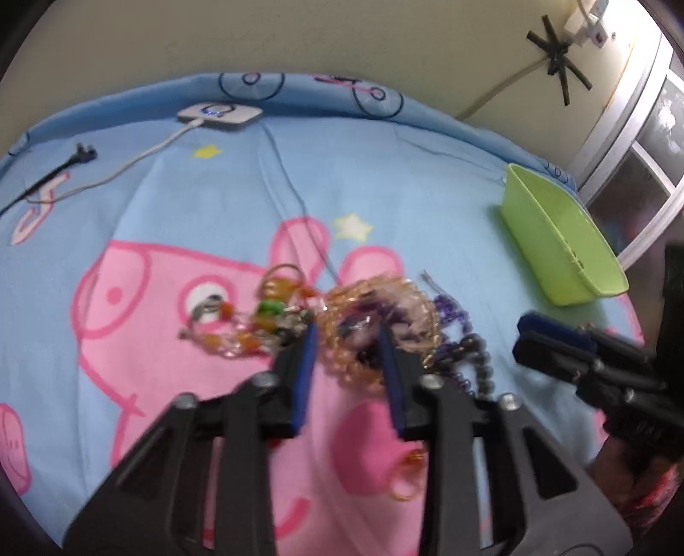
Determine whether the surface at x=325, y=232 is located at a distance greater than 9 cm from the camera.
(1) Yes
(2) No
(1) Yes
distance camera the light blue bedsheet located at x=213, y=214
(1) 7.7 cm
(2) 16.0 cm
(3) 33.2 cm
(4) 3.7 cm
(2) 16.0 cm
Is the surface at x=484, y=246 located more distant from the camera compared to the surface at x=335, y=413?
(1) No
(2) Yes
(2) Yes
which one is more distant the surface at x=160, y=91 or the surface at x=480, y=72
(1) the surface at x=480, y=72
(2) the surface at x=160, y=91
(1) the surface at x=480, y=72
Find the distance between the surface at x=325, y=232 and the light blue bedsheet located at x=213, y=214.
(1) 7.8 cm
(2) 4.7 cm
(1) 7.8 cm
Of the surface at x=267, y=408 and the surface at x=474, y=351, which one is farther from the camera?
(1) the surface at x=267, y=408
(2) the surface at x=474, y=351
(2) the surface at x=474, y=351
